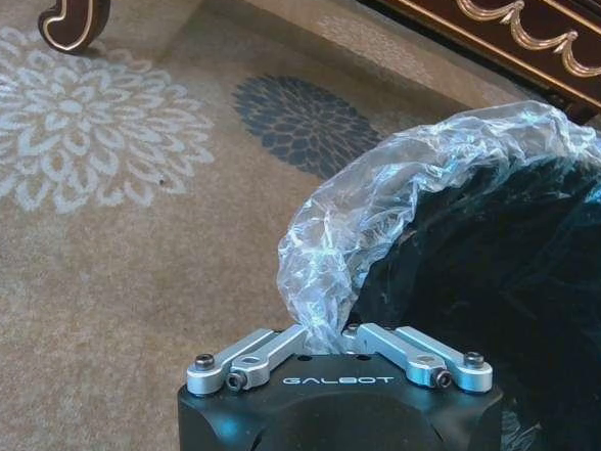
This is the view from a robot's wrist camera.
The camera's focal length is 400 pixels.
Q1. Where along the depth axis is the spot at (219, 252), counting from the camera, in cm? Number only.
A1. 56.6

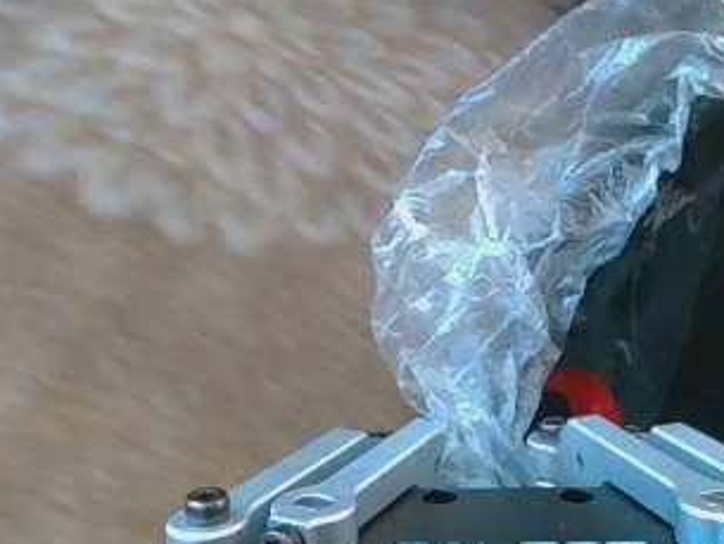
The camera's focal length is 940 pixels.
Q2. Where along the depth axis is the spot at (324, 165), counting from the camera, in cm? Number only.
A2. 67.0

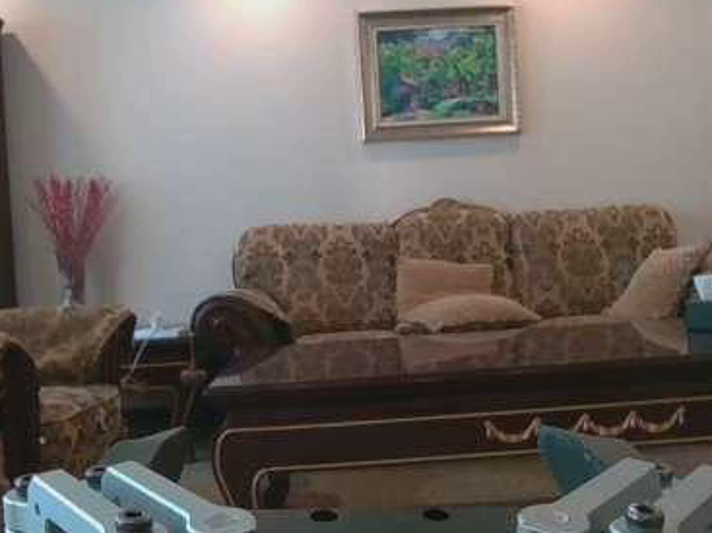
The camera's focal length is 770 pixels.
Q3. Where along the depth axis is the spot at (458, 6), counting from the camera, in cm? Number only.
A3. 391.1

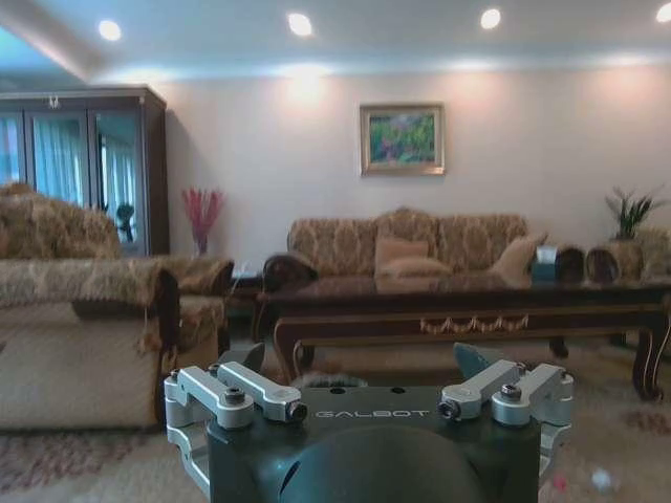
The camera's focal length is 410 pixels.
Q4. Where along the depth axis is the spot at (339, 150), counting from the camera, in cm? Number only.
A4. 387.1

